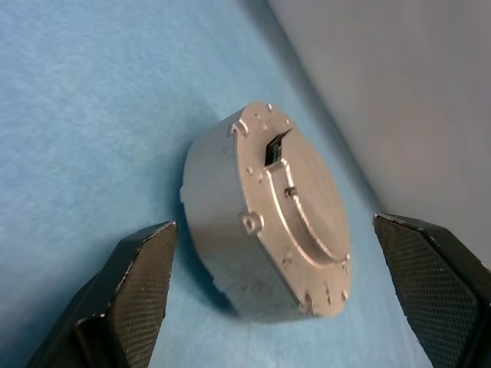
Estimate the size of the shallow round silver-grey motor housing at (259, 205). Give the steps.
Actual size: about 7.8 cm
Edge pixels: (219, 124), (314, 315)
Size in pixels = sqrt((314 - 219)^2 + (315 - 124)^2) = 213 px
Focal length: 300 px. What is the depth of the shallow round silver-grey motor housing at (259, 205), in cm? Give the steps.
Depth = focal length * actual size / size in pixels = 300 * 7.8 / 213 = 11.0 cm
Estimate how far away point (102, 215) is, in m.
0.097
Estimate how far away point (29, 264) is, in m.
0.076
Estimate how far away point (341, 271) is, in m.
0.134
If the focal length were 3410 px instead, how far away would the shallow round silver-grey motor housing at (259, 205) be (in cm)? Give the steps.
Depth = focal length * actual size / size in pixels = 3410 * 7.8 / 213 = 124.9 cm
